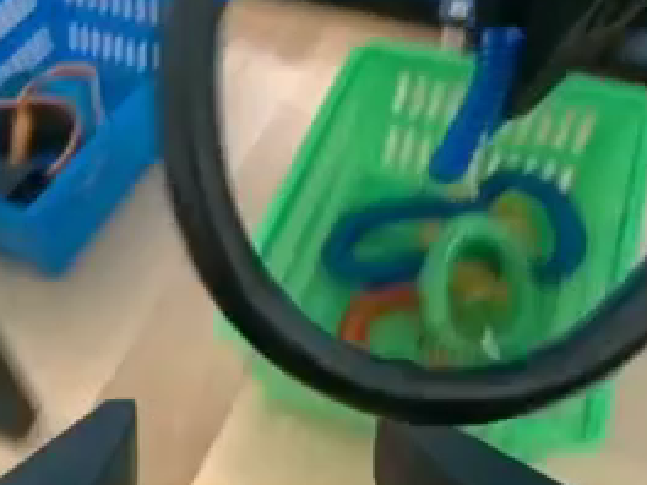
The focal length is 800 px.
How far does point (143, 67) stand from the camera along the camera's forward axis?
0.393m

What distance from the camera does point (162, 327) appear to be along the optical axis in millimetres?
306

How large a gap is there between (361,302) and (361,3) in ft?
0.647

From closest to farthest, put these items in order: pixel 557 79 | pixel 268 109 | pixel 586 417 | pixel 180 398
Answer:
pixel 586 417 < pixel 557 79 < pixel 180 398 < pixel 268 109

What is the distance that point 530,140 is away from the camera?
13.15 inches

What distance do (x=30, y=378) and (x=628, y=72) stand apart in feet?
0.969

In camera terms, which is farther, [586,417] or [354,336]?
[354,336]

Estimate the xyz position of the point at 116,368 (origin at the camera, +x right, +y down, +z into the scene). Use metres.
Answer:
(-0.079, 0.048, 0.292)

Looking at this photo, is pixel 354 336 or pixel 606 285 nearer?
pixel 606 285

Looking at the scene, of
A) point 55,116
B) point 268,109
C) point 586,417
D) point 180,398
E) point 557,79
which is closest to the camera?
point 586,417

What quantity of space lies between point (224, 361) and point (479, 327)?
0.093 metres

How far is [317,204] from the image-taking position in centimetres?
30.6

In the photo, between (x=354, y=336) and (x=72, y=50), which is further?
(x=72, y=50)

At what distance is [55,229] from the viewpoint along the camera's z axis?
29.0 cm

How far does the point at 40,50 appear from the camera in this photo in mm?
395

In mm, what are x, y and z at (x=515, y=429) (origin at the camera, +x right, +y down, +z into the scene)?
(52, 52, 229)

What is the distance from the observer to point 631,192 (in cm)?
28.7

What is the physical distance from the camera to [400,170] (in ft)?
1.173

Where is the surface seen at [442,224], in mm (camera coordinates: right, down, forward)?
(45, -7, 325)

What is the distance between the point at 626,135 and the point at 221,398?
175mm

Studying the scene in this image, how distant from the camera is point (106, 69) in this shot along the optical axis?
39.9 centimetres

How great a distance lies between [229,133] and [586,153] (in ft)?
0.504
